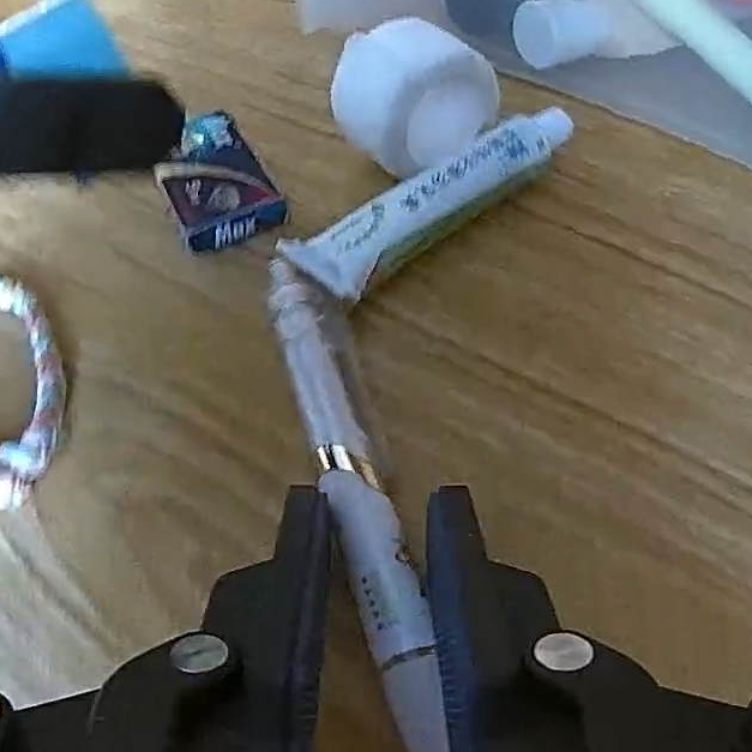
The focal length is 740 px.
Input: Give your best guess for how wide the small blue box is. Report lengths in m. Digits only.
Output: 0.026
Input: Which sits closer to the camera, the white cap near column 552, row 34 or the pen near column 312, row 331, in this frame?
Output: pen
